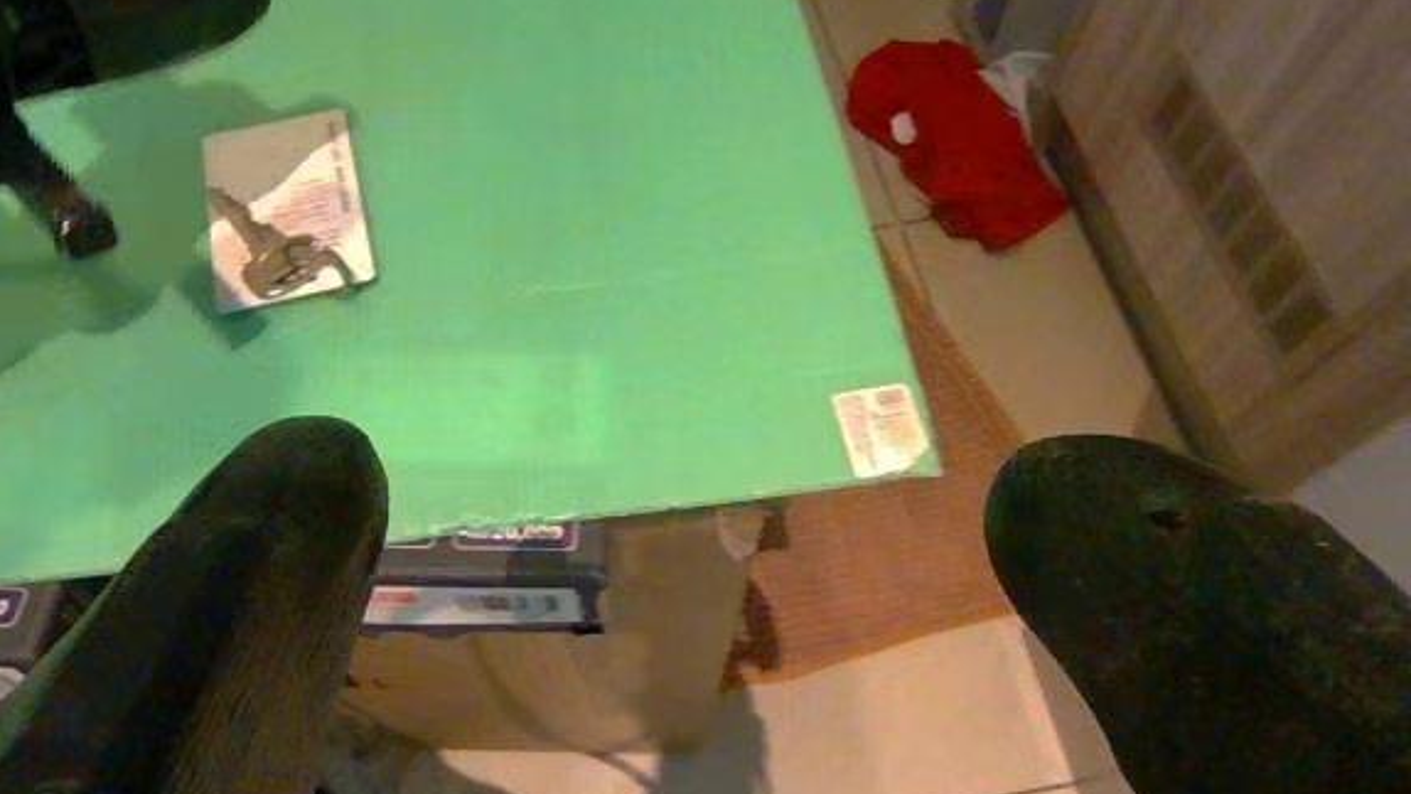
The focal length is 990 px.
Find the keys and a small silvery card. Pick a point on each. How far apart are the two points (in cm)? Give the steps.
Keys: at (276, 251), depth ≈ 32.3 cm
Small silvery card: at (293, 202), depth ≈ 33.3 cm
Gap across the image ≈ 1.8 cm
Depth gap = 33.3 - 32.3 = 1.0 cm
Straight-line distance = √(gap across the image² + depth gap²) = √(1.8² + 1.0²) = 2.1 cm
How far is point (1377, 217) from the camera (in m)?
0.63
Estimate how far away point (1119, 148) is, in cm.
86.6
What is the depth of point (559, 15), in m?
0.38
